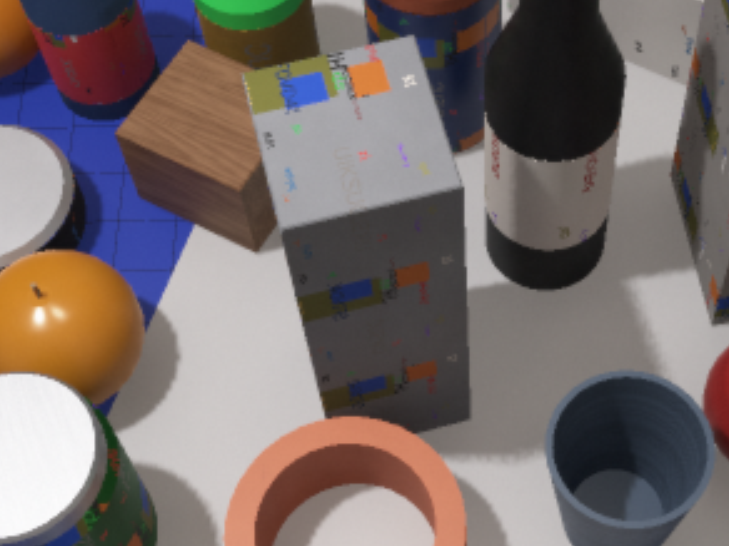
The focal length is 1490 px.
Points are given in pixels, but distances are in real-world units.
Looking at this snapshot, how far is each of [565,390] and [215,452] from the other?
166mm

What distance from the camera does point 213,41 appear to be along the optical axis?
747 mm

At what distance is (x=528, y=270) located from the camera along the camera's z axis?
2.349ft

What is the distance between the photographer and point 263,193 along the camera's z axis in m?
0.73

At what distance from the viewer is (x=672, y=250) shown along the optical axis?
2.413ft

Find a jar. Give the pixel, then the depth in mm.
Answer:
[36, 497], 584 mm

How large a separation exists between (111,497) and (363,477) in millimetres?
126

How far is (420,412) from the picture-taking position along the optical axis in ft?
2.23

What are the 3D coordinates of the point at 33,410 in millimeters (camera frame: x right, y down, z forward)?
(-130, 54, 602)

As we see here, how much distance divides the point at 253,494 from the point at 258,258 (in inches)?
5.96

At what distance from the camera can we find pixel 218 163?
70.8 cm

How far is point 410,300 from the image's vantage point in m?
0.58

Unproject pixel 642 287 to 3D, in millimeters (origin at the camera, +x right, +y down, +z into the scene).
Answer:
(137, 7, 727)

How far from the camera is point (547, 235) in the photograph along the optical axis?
0.68 meters
